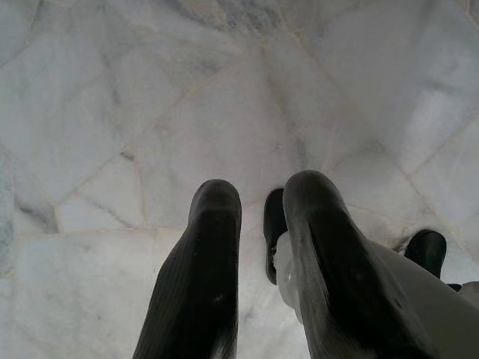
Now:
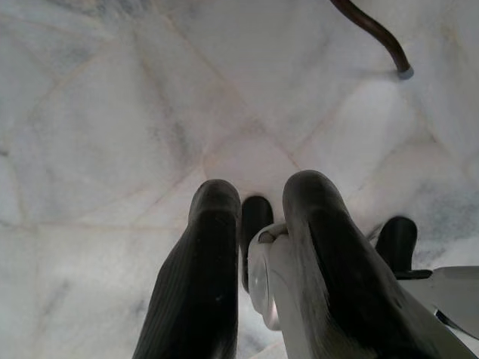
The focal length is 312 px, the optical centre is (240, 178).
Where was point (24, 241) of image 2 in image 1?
[144, 242]
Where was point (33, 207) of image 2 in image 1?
[154, 210]
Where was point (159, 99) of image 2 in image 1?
[282, 114]
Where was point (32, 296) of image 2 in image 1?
[148, 295]
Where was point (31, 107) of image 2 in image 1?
[159, 115]
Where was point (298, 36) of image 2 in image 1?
[424, 59]
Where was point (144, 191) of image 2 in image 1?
[262, 202]
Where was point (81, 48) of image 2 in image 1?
[209, 61]
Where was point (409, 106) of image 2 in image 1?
out of view
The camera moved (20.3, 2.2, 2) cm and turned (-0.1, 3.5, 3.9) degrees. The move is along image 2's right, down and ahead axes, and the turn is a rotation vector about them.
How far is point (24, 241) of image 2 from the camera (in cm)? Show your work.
In image 1: (144, 242)
Lens distortion: small
With the camera's turn undone = (144, 242) rotated by (0.1, -3.5, -3.9) degrees = (127, 250)
Parallax in x = 127 - 24 = 103 px
Pixels from centre = 127 - 240 = -113 px
Depth = (focal length * move right - pixels from centre * move ahead) / parallax = (312 * 20.3 - (-113) * 2) / 103 = (6333.6 - (-226)) / 103 = 6559.6 / 103 = 63.7 cm
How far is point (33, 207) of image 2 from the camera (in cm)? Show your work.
In image 1: (154, 210)
Lens distortion: small
With the camera's turn undone = (154, 210) rotated by (0.1, -3.5, -3.9) degrees = (136, 217)
Parallax in x = 136 - 33 = 103 px
Pixels from centre = 136 - 240 = -104 px
Depth = (focal length * move right - pixels from centre * move ahead) / parallax = (312 * 20.3 - (-104) * 2) / 103 = (6333.6 - (-208)) / 103 = 6541.6 / 103 = 63.5 cm
